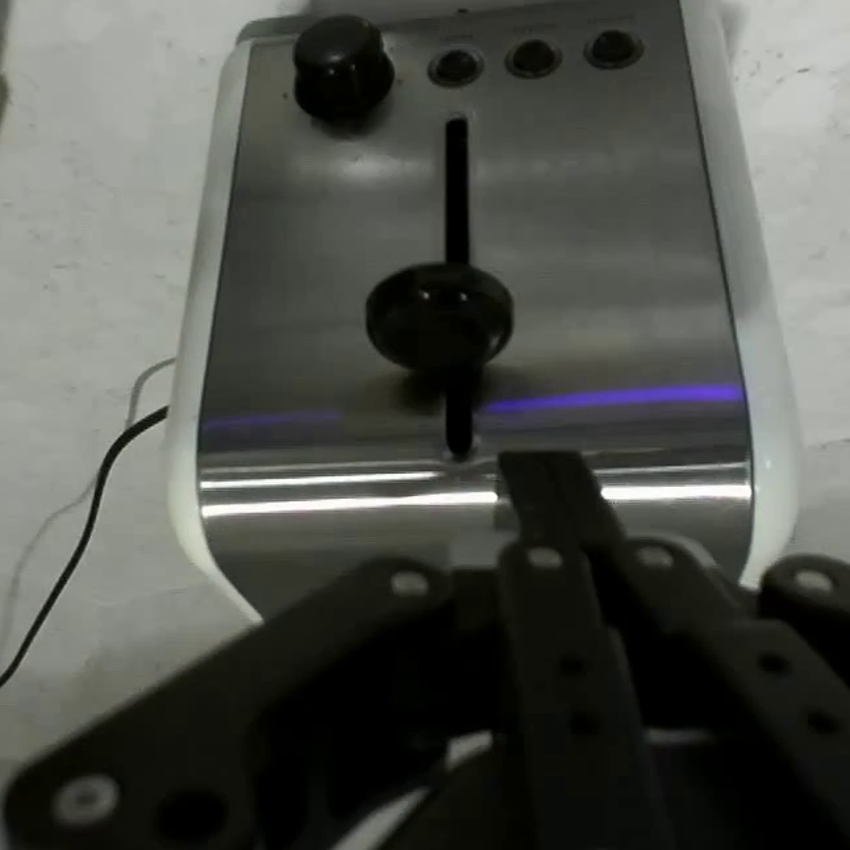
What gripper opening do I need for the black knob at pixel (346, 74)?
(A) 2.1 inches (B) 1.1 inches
B

